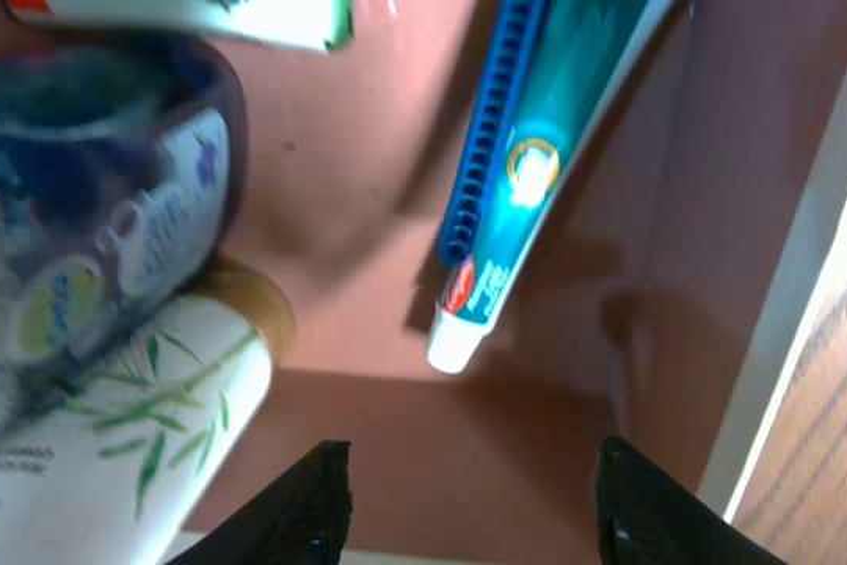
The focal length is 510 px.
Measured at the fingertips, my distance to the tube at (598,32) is 11 cm.
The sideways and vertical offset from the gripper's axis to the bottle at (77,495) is 8 cm to the left and 2 cm down.
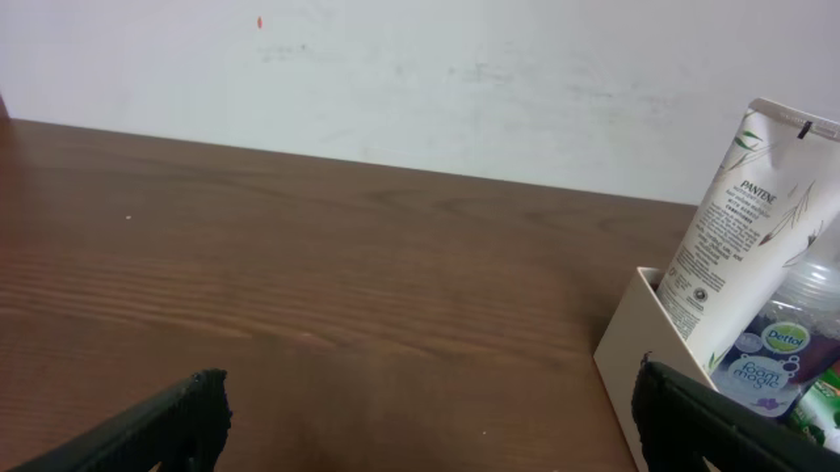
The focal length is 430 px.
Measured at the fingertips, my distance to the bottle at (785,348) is 29 cm.
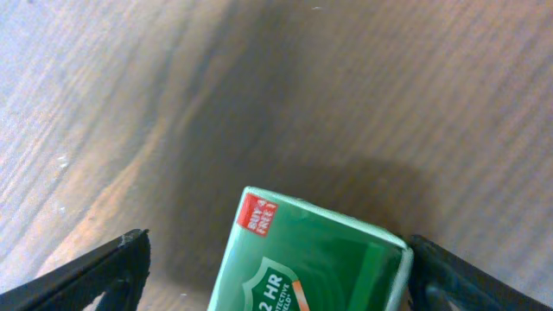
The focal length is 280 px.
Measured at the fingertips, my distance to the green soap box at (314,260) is 2 cm.
